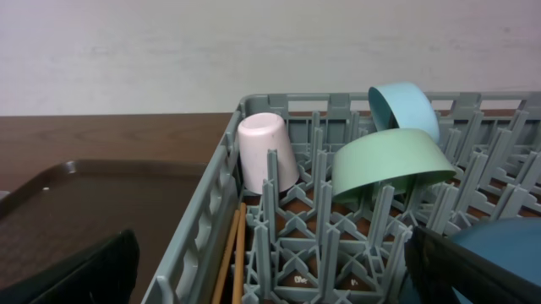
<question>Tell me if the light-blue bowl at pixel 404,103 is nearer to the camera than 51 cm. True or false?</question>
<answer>true</answer>
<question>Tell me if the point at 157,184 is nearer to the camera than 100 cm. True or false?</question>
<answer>true</answer>
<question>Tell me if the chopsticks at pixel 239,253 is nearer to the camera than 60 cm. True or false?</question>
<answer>true</answer>
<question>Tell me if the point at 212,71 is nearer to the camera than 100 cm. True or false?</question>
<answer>true</answer>
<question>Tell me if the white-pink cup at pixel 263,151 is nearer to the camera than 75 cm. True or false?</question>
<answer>true</answer>
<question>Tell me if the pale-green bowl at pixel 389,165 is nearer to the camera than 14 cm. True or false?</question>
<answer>false</answer>
